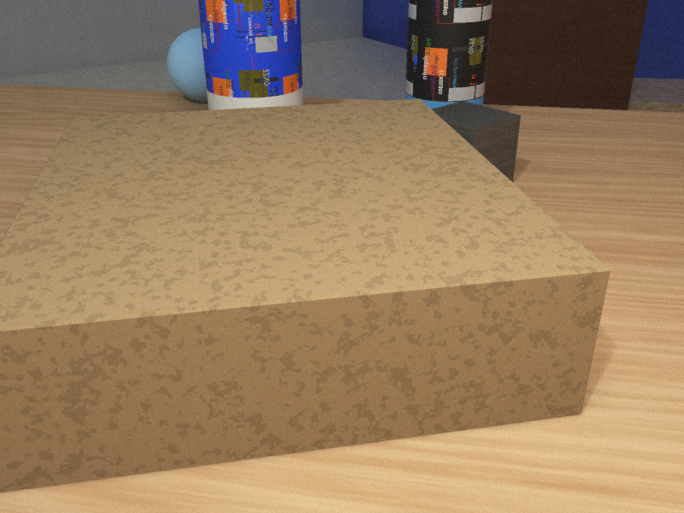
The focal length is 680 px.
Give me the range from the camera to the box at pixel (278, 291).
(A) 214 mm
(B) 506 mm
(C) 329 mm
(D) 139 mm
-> (A) 214 mm
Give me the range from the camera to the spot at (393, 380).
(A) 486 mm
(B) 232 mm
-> (B) 232 mm
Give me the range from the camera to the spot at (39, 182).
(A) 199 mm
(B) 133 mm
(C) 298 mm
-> (C) 298 mm
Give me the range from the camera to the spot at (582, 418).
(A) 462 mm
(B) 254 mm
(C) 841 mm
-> (B) 254 mm
